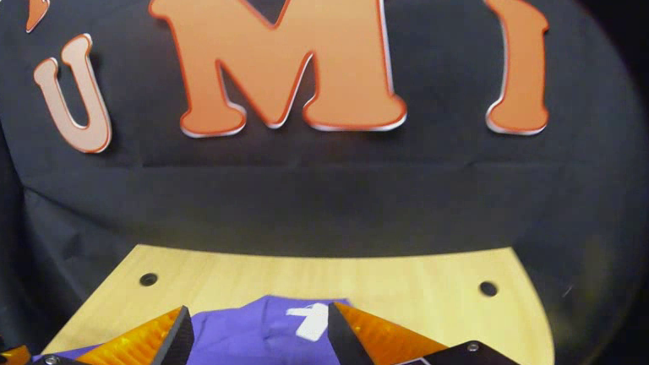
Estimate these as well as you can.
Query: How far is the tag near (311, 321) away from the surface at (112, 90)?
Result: Around 635 millimetres.
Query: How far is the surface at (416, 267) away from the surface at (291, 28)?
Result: Around 612 millimetres.
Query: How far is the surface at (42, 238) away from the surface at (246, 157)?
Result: Around 829 millimetres.
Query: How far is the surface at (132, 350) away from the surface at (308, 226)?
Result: Around 498 millimetres.
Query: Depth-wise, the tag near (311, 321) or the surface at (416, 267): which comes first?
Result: The tag near (311, 321) is closer to the camera.
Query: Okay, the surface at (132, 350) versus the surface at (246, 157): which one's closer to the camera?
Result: Going with the surface at (132, 350).
